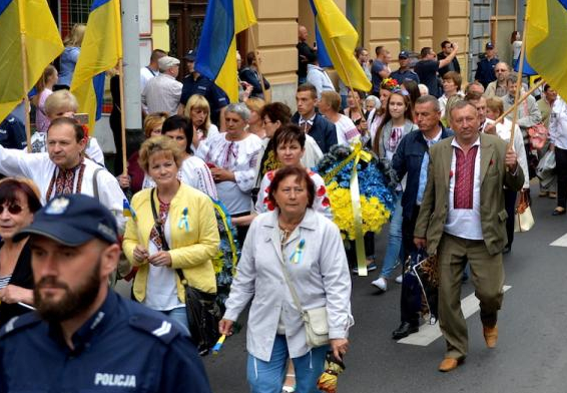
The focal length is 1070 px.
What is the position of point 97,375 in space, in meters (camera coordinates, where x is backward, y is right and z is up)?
(-2.64, -0.46, -0.44)

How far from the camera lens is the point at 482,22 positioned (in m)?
29.7

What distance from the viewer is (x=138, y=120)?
10.7m

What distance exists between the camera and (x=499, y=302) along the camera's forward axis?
7.33m

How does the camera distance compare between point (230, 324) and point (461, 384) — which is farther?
point (461, 384)

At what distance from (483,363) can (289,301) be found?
2.44 meters

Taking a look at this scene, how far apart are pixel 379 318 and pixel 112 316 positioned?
598cm

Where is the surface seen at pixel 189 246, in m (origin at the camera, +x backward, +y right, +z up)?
(-5.95, -0.52, -0.28)

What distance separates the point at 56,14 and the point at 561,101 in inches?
270

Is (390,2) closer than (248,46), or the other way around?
(248,46)

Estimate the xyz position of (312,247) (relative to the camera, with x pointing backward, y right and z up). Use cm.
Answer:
(-526, 14, -25)

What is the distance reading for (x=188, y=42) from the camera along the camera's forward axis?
1763 cm

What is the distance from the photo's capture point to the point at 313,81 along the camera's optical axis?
16.9m

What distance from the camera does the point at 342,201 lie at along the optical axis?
828 cm

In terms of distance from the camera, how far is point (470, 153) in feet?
23.4

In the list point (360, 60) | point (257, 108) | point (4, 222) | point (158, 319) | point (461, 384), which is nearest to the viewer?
point (158, 319)

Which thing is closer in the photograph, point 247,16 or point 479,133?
point 479,133

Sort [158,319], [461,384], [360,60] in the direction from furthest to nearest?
[360,60] > [461,384] > [158,319]

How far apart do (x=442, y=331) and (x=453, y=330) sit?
168 millimetres

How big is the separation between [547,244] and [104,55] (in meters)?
5.60

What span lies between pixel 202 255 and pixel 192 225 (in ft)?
0.58

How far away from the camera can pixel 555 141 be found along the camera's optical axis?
554 inches

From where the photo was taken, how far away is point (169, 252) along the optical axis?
584cm
